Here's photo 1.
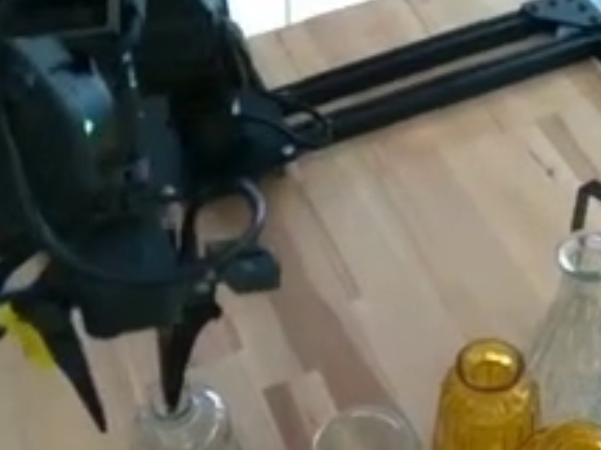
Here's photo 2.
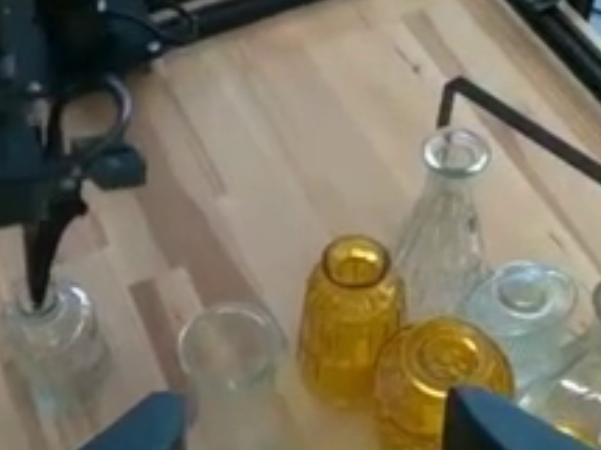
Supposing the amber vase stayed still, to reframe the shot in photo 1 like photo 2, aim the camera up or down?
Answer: Down
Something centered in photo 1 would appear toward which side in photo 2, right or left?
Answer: Left
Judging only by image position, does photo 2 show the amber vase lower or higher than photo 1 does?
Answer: Higher
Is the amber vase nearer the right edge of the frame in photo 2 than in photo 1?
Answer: No
